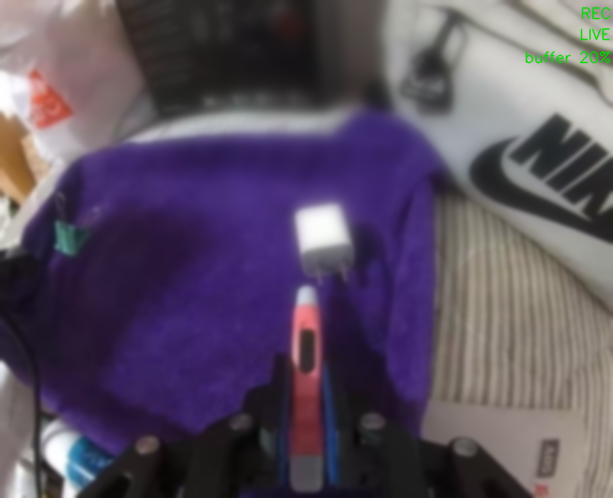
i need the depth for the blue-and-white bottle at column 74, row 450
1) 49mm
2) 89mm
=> 2) 89mm
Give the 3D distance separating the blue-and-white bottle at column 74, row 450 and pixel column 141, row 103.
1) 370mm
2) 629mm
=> 1) 370mm
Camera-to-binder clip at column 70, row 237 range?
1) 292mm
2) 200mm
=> 2) 200mm
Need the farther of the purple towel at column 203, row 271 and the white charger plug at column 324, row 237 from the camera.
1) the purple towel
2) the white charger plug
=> 1) the purple towel
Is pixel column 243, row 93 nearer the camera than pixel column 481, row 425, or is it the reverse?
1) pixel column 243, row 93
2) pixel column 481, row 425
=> 2) pixel column 481, row 425
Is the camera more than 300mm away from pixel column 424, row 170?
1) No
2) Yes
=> 1) No
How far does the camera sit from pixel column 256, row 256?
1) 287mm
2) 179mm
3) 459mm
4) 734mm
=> 2) 179mm
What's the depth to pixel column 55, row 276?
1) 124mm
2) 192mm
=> 2) 192mm
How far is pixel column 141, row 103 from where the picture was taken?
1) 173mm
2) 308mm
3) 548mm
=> 2) 308mm
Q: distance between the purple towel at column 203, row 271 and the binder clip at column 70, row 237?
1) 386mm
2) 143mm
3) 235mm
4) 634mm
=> 2) 143mm
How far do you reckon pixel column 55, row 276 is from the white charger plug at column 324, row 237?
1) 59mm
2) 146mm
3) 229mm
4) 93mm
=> 3) 229mm
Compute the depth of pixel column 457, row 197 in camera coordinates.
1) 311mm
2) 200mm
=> 2) 200mm
